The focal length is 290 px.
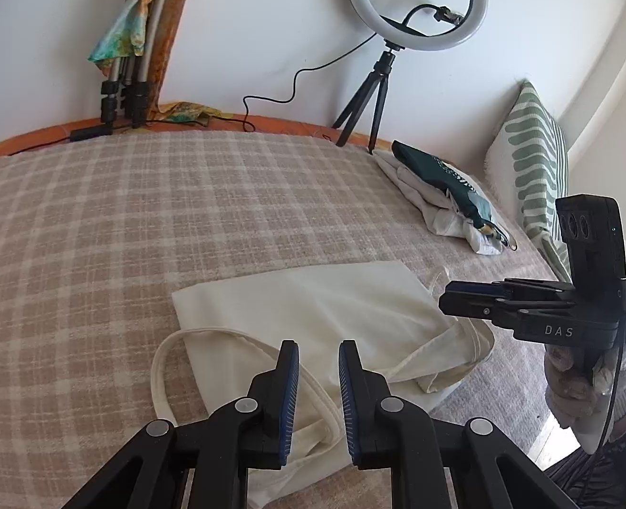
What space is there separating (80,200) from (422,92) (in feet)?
2.27

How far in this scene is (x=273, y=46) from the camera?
15.41 inches

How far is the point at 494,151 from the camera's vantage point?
2.474 ft

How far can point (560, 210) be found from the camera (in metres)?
0.18

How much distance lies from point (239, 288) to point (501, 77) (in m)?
0.90

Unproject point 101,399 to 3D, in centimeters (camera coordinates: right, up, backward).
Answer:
(-13.7, -9.0, -13.3)

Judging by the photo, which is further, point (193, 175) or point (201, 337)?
point (193, 175)

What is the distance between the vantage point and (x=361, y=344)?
216 mm

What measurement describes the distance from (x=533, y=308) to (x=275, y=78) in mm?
496

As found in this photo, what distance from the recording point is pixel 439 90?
1.925 feet

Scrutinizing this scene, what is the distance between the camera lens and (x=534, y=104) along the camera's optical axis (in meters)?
0.63

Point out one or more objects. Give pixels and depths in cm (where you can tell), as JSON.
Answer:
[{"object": "tripod", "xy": [414, 0]}, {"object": "checked bedspread", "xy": [110, 223], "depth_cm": 22.3}, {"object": "striped pillow", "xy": [534, 167], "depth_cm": 66.9}]

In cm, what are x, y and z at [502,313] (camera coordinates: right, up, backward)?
(13.0, -3.8, -16.7)

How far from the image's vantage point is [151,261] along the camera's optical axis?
216 millimetres

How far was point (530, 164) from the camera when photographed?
2.224 feet

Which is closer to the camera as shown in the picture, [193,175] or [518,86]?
[193,175]

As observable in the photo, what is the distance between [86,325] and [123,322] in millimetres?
31

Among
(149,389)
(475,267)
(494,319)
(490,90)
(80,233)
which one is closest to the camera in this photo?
(149,389)
